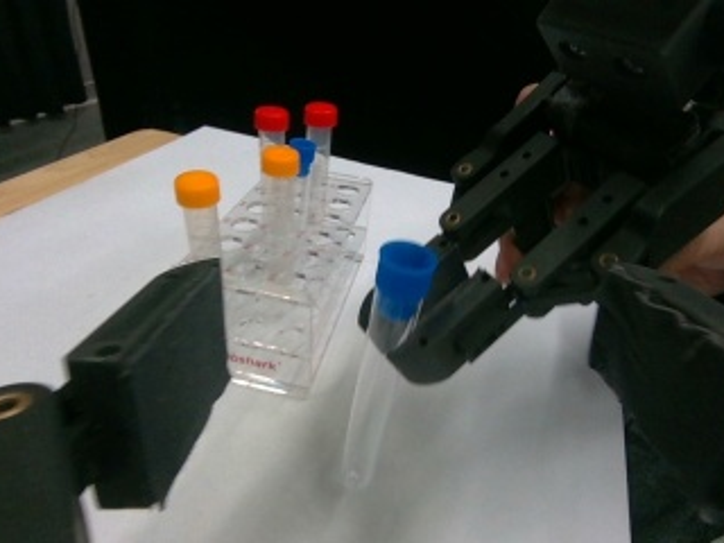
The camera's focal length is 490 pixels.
Q1. Slicing the image top to bottom at a point between the orange cap at (195, 184) and the blue-capped test tube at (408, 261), would the blue-capped test tube be in the left or right half? Answer in JSON.
A1. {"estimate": "right"}

Q2. If the arm on the image's right takes whichever of the two is further right, which does it take, the blue-capped test tube or the orange cap at (195, 184)? Answer in JSON.
A2. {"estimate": "the blue-capped test tube"}

Q3. If a grayscale depth render shows close things white and distant things black, which would be blacker, the blue-capped test tube or the orange cap at (195, 184)? Answer in JSON.
A3. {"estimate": "the orange cap"}

